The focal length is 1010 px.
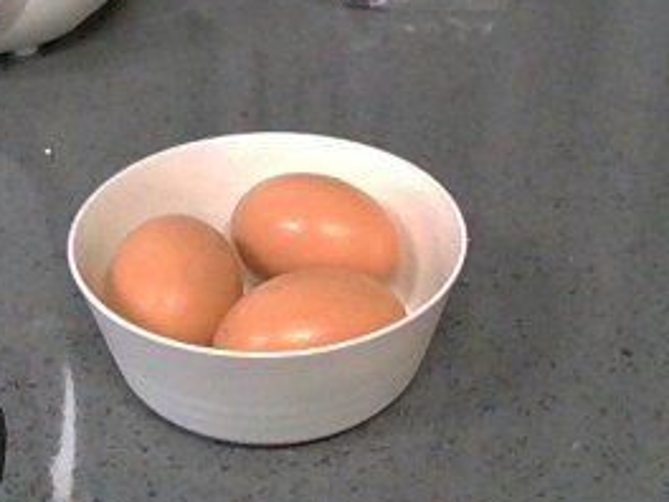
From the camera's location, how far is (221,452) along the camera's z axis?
29.2 centimetres

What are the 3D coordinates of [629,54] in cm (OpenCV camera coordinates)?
(15.6, -10.4, 53.2)

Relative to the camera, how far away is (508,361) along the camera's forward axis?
32.6 cm

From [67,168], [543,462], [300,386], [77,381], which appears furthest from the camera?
[67,168]

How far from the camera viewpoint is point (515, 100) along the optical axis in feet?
1.597

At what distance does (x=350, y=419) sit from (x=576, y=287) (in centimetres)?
11.2

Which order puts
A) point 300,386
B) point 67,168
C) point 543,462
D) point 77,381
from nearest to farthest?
point 300,386
point 543,462
point 77,381
point 67,168

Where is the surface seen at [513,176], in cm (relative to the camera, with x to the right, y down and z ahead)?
(7.5, -3.2, 42.6)

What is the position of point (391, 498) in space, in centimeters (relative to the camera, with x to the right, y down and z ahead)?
(1.5, 6.7, 27.9)

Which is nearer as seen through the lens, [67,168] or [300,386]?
[300,386]

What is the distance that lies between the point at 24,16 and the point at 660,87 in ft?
1.032

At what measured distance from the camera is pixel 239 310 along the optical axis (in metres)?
0.283

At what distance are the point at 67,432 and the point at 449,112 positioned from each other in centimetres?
24.9

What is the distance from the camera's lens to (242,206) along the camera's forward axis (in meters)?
0.334

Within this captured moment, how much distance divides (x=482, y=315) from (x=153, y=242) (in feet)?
0.381

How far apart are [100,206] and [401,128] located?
0.184 metres

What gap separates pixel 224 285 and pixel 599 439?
0.387 ft

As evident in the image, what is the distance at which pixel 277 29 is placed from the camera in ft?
1.820

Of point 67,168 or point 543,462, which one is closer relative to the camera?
point 543,462

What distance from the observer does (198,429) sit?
29.0 cm

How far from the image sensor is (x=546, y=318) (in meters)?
0.345

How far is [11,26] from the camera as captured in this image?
48.0cm
